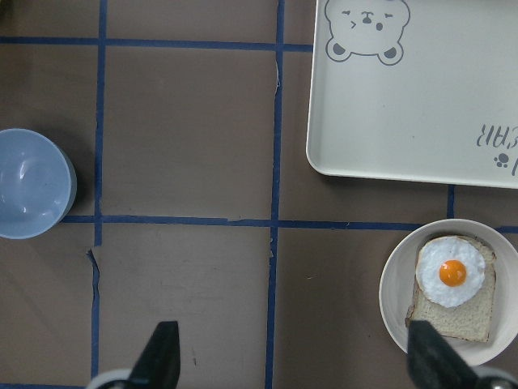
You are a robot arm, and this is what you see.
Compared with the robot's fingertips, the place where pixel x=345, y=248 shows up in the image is higher.
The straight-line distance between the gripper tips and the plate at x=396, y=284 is 390 mm.
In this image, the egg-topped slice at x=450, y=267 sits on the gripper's right.
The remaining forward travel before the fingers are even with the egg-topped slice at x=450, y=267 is 315 mm.
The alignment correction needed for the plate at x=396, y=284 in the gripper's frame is 171 mm right and 98 mm down.
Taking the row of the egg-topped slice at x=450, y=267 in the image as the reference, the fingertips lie below it.
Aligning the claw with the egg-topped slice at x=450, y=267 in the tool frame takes 231 mm right and 69 mm down.
